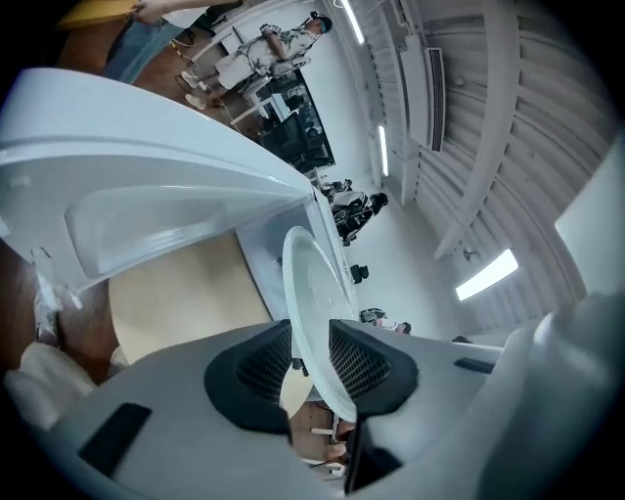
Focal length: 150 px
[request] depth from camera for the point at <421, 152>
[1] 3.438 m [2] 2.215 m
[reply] [2]
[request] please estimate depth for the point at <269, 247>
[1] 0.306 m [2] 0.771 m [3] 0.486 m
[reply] [3]
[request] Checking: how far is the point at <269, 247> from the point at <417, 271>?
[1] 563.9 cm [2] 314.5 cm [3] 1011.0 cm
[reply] [2]
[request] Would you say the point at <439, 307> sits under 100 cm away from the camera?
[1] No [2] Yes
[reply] [1]
